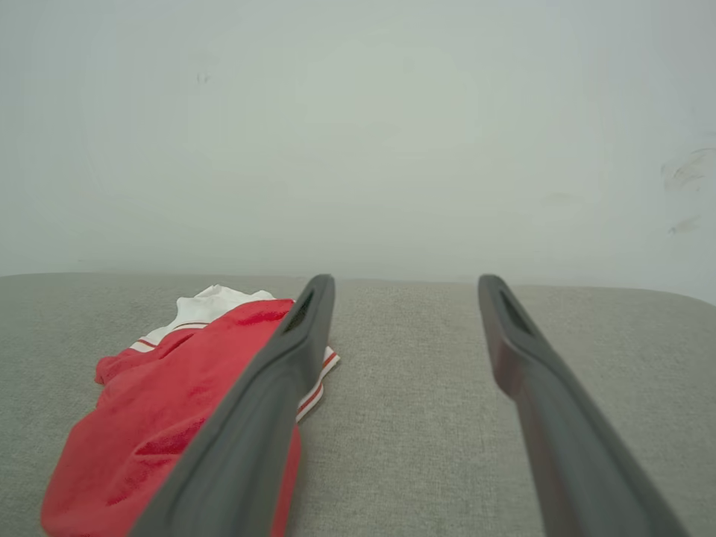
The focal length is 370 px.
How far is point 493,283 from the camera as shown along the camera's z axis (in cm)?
9.6

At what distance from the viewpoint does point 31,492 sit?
0.852ft

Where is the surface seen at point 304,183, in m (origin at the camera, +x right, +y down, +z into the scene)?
(-0.086, -0.141, 0.616)

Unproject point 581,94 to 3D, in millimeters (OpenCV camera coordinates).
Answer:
(313, -246, 474)

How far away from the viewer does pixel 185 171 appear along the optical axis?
2.132 ft

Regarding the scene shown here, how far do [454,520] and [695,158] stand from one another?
603 millimetres

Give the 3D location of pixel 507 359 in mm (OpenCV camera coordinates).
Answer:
(34, 20, 79)

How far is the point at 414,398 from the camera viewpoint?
11.47 inches

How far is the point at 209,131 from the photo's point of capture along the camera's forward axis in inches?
23.92

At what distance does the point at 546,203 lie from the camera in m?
0.55

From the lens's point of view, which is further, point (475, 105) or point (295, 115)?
point (295, 115)

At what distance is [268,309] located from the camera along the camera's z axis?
335 mm

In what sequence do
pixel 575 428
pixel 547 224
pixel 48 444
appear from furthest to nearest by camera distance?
pixel 547 224
pixel 48 444
pixel 575 428

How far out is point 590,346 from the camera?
1.081ft

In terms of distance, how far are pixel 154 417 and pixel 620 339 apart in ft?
1.30

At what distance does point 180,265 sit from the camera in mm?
746

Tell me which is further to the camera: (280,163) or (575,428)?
(280,163)

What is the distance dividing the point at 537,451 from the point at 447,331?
307mm

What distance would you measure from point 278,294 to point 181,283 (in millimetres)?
156

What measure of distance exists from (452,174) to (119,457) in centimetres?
51.3

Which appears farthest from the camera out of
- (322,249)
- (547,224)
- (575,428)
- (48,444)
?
(322,249)

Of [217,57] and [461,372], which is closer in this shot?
[461,372]

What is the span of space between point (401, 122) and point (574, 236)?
0.34m
